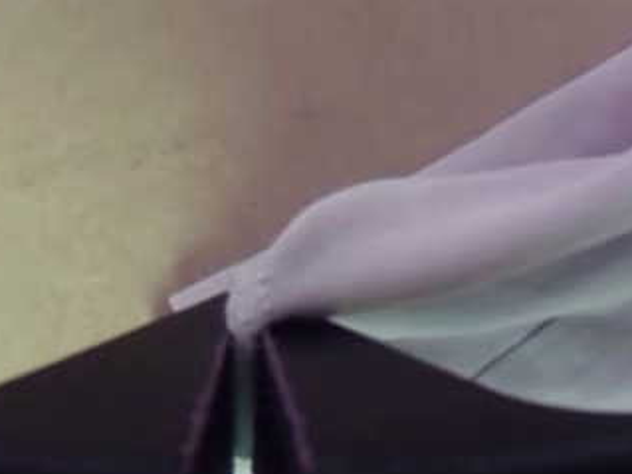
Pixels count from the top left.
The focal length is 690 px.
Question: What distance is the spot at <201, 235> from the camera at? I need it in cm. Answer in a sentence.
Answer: It's roughly 17.2 centimetres from the lens.

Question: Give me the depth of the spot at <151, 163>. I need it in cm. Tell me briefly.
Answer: 17.1 centimetres, roughly.

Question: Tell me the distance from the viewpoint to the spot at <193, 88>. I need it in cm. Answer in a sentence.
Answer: The depth is 17.5 centimetres.

